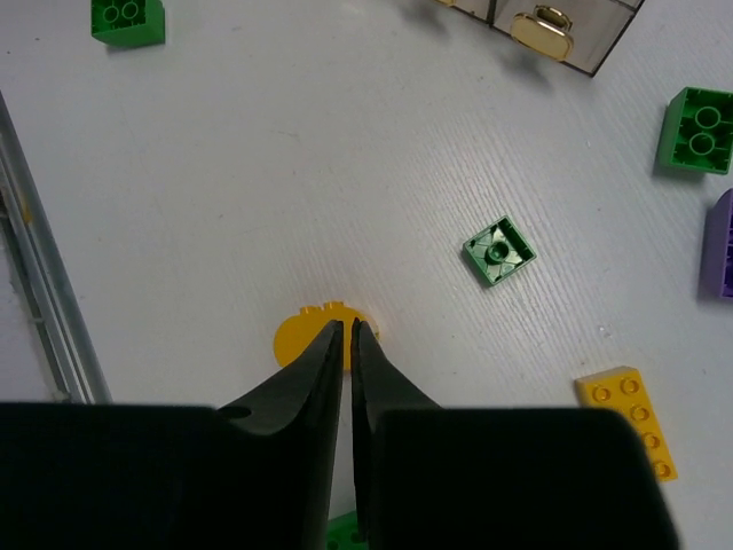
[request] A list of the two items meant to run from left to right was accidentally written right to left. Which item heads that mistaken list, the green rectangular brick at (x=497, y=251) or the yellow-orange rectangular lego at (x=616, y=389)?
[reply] The yellow-orange rectangular lego.
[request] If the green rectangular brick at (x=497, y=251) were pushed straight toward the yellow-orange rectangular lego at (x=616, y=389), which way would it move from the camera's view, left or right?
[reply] Right.
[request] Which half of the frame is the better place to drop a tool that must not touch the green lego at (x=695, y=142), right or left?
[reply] Left.
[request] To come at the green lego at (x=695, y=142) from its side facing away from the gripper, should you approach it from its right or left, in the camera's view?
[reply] Right.
